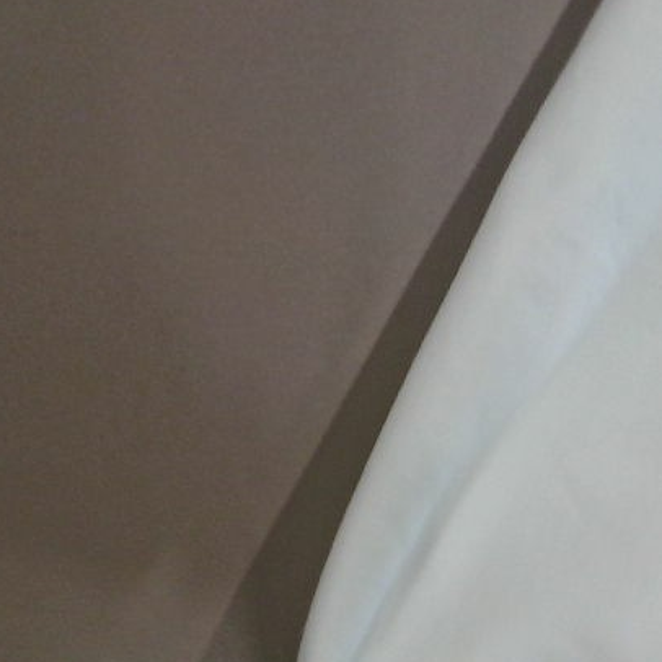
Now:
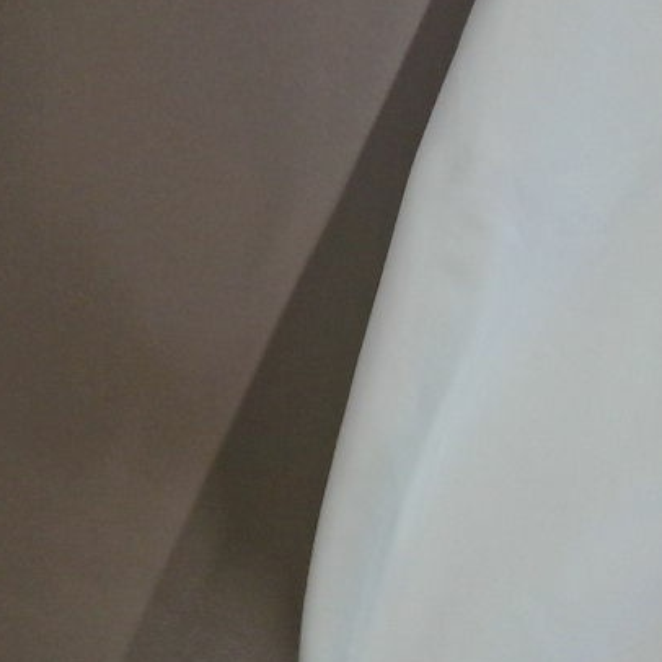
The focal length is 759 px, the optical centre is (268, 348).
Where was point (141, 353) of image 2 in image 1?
[179, 399]
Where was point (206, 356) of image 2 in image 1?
[253, 410]
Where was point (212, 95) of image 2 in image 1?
[289, 111]
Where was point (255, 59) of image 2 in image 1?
[341, 75]
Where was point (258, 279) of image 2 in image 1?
[321, 326]
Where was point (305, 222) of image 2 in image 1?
[381, 266]
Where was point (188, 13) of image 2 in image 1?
[270, 16]
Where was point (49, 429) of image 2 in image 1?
[65, 479]
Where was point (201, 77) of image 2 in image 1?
[278, 90]
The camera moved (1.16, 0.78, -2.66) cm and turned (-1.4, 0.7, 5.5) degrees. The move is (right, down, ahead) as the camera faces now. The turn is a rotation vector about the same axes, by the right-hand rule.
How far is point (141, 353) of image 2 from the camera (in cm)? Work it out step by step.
In image 1: (179, 399)
Lens distortion: small
With the camera's turn undone = (179, 399) rotated by (1.4, -0.7, -5.5) degrees = (174, 389)
Disparity in y = 389 - 353 = 36 px
Pixels from centre = 389 - 348 = 41 px
Depth = (focal length * move down - pixels from centre * move ahead) / disparity = (759 * 0.78 - 41 * (-2.66)) / 36 = (592.02 - (-109.06)) / 36 = 701.08 / 36 = 19.5 cm
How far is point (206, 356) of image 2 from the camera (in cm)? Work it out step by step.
In image 1: (253, 410)
Lens distortion: small
With the camera's turn undone = (253, 410) rotated by (1.4, -0.7, -5.5) degrees = (249, 393)
Disparity in x = 249 - 206 = 43 px
Pixels from centre = 249 - 268 = -19 px
Depth = (focal length * move right - pixels from centre * move ahead) / disparity = (759 * 1.16 - (-19) * (-2.66)) / 43 = (880.44 - 50.54) / 43 = 829.9 / 43 = 19.3 cm
